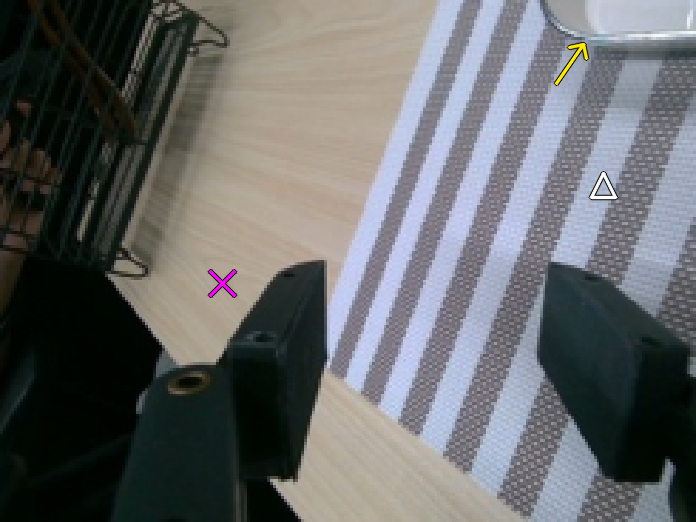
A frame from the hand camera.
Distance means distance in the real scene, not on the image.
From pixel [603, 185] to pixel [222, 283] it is 226 mm.
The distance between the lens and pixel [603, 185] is 135 mm.
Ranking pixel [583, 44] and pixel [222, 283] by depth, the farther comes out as pixel [222, 283].
